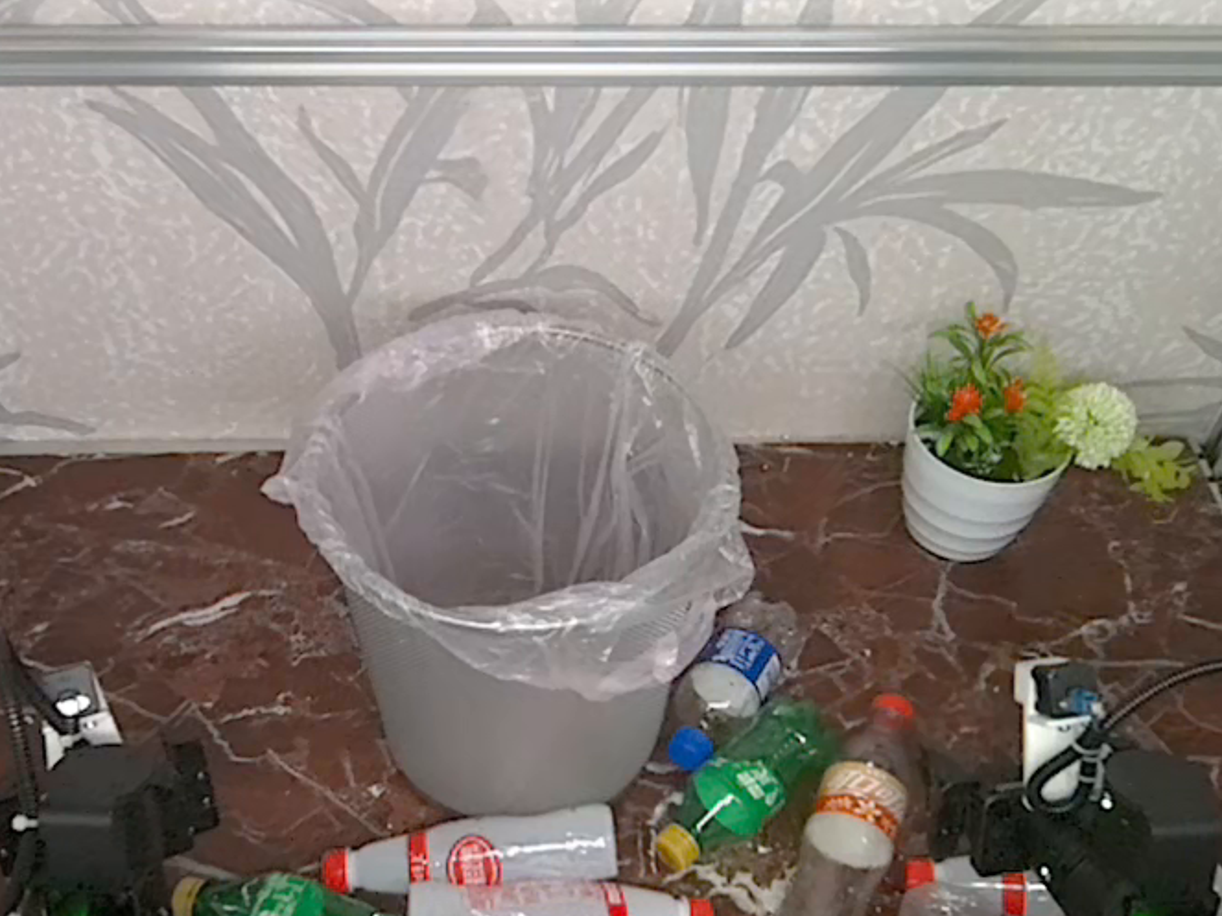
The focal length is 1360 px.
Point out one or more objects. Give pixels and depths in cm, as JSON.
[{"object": "clear bottle red cap", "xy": [857, 817], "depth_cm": 93.3}, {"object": "white bottle red cap", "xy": [579, 843], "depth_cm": 91.7}, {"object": "potted plant white pot", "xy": [953, 515], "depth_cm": 109.4}, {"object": "grey mesh waste bin", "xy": [459, 717], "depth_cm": 91.8}]
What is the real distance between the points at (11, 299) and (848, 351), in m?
0.720
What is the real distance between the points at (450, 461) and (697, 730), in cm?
26.7
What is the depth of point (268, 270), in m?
1.126
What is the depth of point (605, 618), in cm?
75.9
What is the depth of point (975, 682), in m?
1.075
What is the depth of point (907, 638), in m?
1.103
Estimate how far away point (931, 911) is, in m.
0.898
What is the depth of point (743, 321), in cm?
117.3
